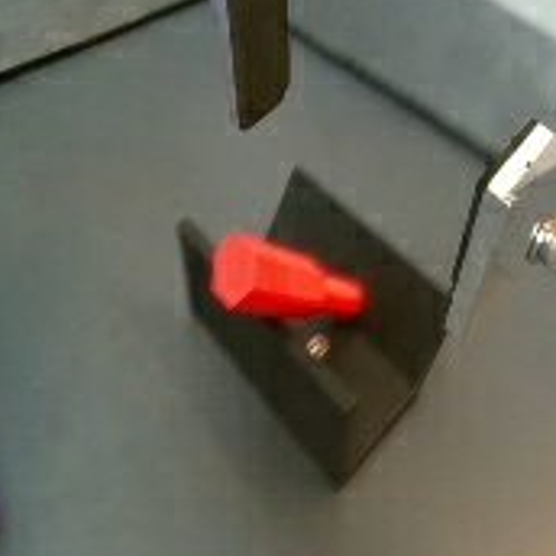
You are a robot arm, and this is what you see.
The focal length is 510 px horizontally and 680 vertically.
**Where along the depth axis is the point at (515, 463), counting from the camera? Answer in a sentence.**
Looking through the camera, the point at (515, 463) is about 23.7 centimetres away.

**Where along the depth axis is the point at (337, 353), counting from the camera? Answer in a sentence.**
Looking through the camera, the point at (337, 353) is about 26.8 centimetres away.

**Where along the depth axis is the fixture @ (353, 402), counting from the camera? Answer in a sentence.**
Looking through the camera, the fixture @ (353, 402) is about 20.0 centimetres away.

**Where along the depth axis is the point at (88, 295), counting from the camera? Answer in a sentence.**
Looking through the camera, the point at (88, 295) is about 30.6 centimetres away.

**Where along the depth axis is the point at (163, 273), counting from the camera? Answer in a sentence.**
Looking through the camera, the point at (163, 273) is about 31.6 centimetres away.

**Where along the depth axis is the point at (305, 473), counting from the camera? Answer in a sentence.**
Looking through the camera, the point at (305, 473) is about 23.8 centimetres away.

